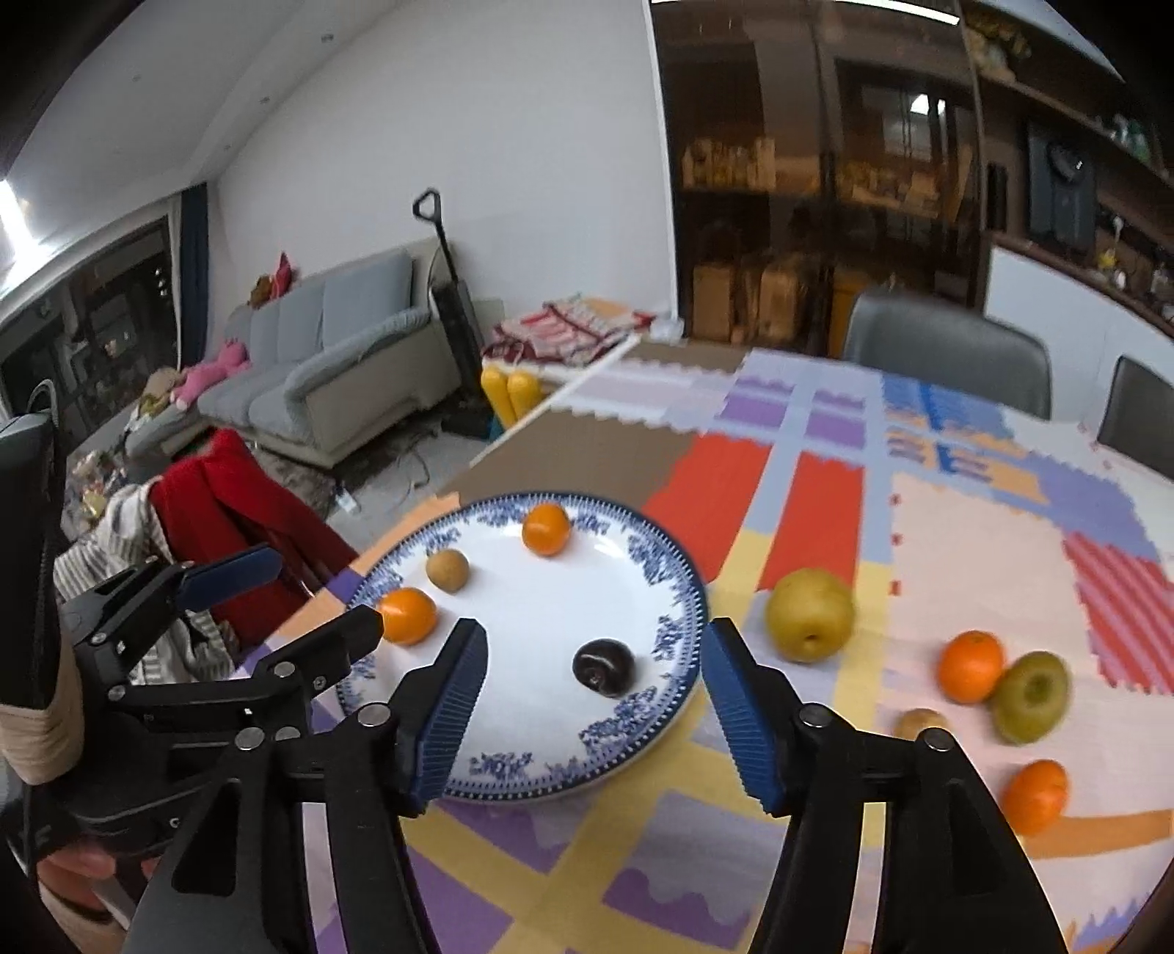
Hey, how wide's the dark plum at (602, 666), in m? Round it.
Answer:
About 0.03 m.
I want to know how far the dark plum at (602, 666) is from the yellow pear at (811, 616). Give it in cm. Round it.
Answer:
Best guess: 10 cm.
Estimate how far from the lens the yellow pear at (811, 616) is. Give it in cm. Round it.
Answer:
I'd say 19 cm.
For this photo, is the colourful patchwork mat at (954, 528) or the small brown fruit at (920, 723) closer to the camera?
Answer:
Closer: the small brown fruit
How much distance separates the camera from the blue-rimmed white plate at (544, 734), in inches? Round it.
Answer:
Around 8 in.
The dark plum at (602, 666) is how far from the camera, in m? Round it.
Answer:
I'd estimate 0.20 m.
